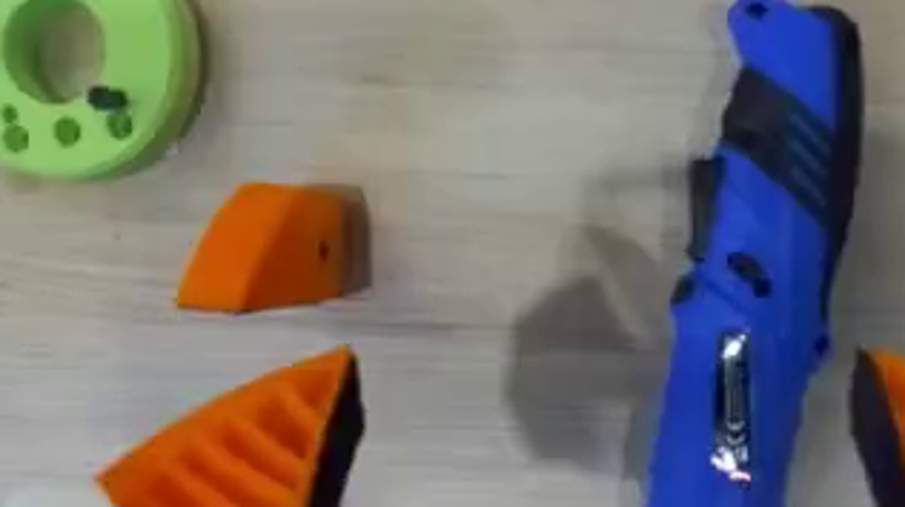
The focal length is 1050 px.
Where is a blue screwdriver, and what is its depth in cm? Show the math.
Position in the image: (777, 173)
Edge pixels: (674, 322), (827, 346)
Span in the image = sqrt((827 - 674)^2 + (346 - 322)^2) = 155 px
Real span ≈ 5.1 cm
Depth = focal length * real span / span in the image = 1050 * 5.1 / 155 = 34.5 cm
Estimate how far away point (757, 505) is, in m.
0.34
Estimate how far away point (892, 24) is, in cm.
36.5
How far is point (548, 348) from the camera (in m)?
0.38
